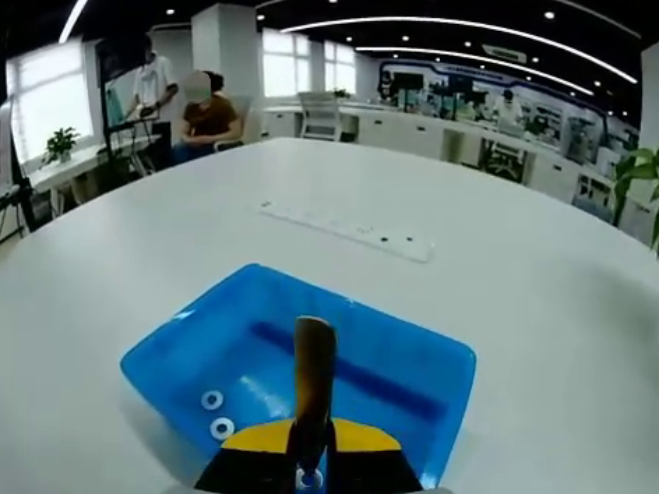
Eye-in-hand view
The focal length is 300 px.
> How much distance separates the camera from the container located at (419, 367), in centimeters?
Around 16.7cm.
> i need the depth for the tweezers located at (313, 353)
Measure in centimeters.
About 7.1cm from the camera.
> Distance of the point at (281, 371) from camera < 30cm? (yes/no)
yes
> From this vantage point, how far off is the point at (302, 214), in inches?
Depth: 16.7in.
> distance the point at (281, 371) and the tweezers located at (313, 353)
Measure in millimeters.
Roughly 136mm in a straight line.
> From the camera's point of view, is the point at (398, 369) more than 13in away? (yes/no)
no
